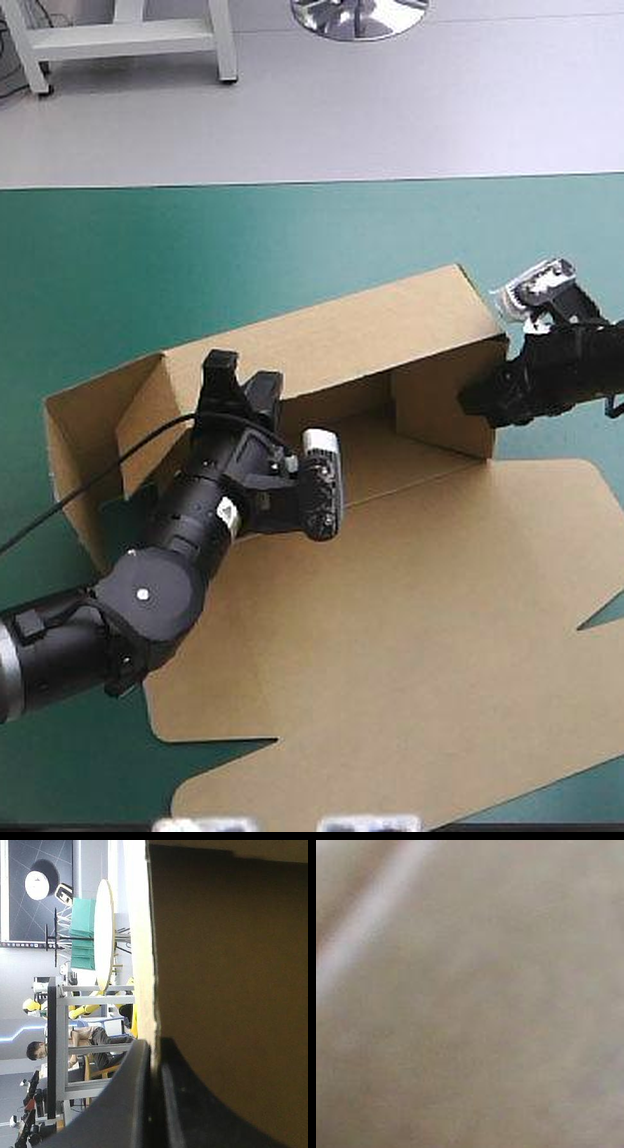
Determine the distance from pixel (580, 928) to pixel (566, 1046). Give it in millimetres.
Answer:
13 millimetres.
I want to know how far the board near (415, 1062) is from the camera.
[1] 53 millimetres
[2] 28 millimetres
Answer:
[1] 53 millimetres
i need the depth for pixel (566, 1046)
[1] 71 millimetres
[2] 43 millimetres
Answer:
[1] 71 millimetres
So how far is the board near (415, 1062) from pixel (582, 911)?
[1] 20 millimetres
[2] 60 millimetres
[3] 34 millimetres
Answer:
[1] 20 millimetres
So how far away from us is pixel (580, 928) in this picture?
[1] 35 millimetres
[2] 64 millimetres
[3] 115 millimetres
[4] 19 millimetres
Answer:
[2] 64 millimetres
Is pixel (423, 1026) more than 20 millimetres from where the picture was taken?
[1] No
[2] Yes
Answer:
[2] Yes
